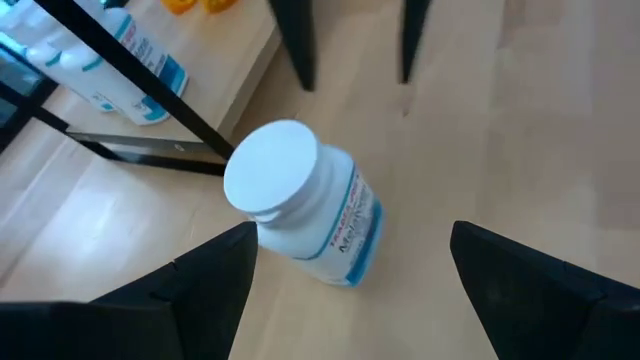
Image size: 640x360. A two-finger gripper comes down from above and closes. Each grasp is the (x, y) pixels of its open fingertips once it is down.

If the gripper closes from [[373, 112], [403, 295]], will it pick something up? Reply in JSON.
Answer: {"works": false, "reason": "slips"}

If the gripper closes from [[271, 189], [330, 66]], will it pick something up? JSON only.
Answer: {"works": false, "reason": "finger_hits_object"}

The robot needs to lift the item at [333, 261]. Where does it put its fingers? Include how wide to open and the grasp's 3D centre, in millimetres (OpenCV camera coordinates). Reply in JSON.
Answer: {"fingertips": [[265, 297], [335, 132]], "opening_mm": 78, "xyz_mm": [-8, 10, 138]}

